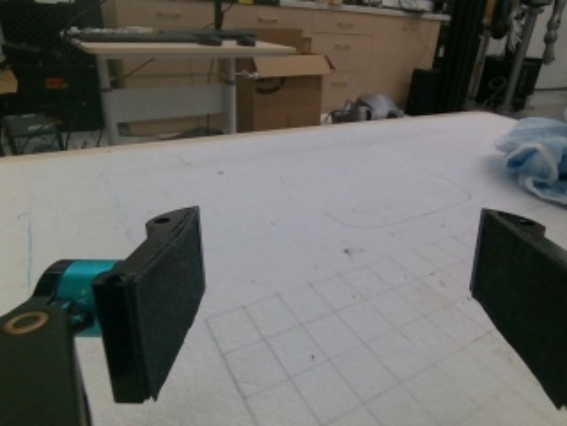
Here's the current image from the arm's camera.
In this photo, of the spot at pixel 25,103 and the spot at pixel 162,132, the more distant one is the spot at pixel 162,132.
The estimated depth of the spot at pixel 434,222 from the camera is 28 cm.
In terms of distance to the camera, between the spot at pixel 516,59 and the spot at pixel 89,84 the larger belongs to the spot at pixel 516,59.
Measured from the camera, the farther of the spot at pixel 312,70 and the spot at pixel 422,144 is the spot at pixel 312,70.
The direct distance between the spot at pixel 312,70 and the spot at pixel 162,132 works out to 100 cm.
